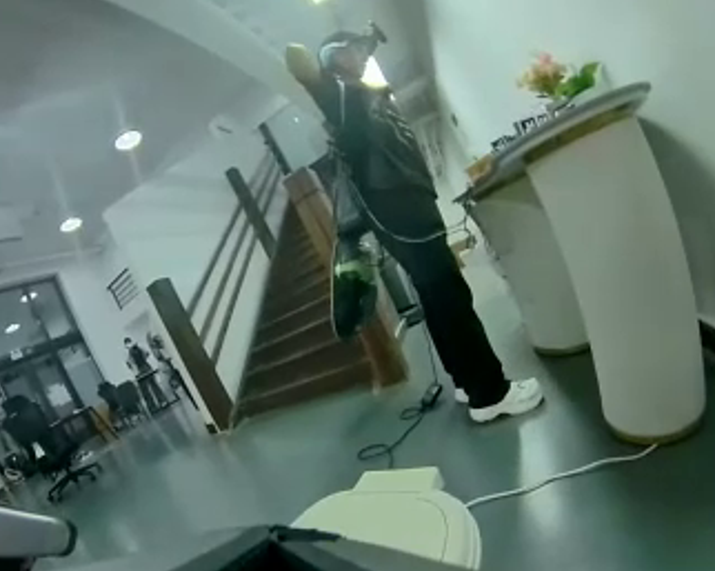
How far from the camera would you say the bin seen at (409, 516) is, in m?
0.291 meters
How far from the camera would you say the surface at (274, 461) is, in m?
1.527 meters
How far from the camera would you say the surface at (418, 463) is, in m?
1.055 meters
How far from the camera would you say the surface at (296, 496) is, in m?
1.124 meters
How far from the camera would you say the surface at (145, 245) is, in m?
2.468 meters
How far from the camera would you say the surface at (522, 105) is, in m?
1.825 meters
